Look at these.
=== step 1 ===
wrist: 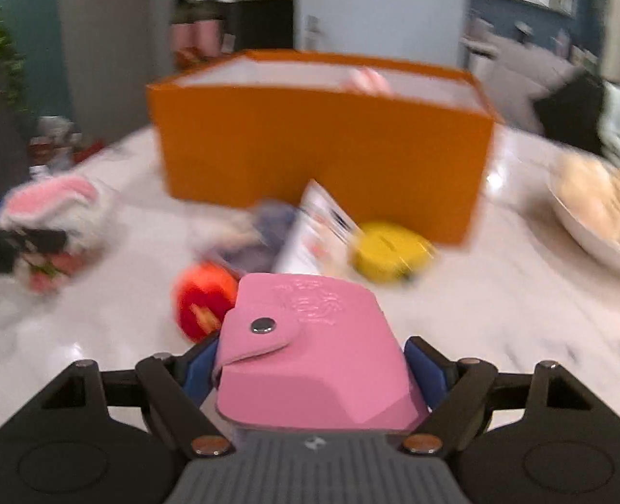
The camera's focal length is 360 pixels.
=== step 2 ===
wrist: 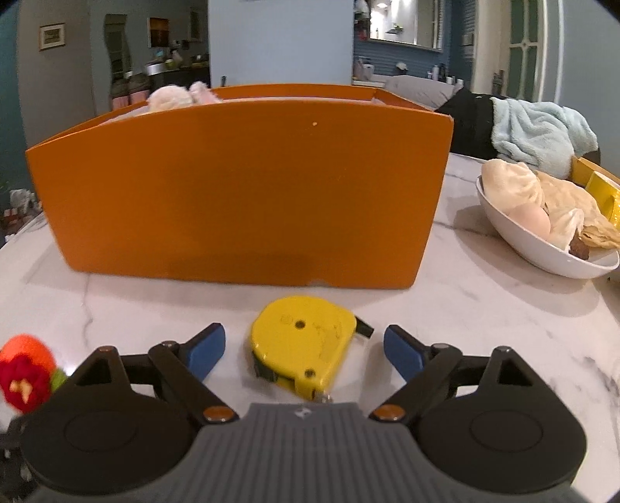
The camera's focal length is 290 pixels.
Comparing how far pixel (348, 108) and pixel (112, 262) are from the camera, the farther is pixel (112, 262).
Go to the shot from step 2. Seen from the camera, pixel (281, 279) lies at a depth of 0.187 meters.
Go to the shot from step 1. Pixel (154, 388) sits 0.077 meters from the camera.
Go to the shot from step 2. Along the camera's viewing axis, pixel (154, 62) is 2.010 meters out.
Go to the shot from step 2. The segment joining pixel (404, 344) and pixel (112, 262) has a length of 0.212 meters.
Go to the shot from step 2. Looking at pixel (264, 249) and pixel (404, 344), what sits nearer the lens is pixel (404, 344).
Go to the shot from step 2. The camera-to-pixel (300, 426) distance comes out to 0.053 meters.
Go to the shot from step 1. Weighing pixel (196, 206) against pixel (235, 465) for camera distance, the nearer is pixel (235, 465).
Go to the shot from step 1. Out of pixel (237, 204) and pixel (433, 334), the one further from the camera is pixel (237, 204).
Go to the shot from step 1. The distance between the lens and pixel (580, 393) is 0.064 meters.
